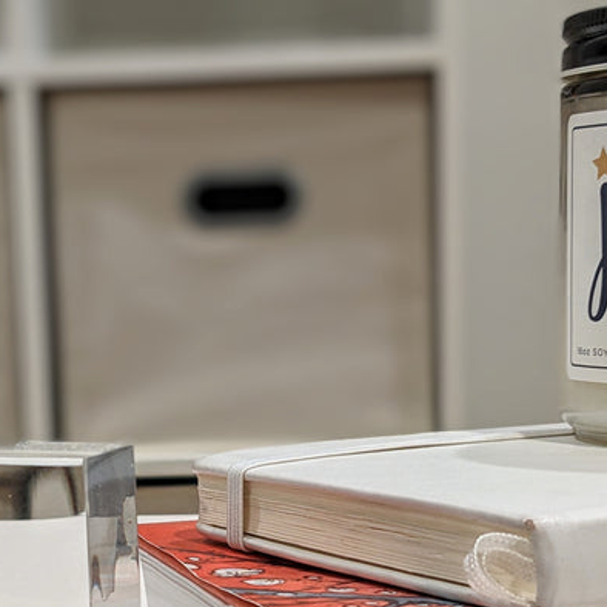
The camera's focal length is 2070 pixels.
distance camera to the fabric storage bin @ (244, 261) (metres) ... 1.74
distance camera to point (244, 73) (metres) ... 1.70
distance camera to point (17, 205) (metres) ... 1.71
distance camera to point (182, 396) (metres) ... 1.75
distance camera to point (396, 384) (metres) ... 1.75
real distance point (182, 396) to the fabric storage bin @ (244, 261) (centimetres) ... 12
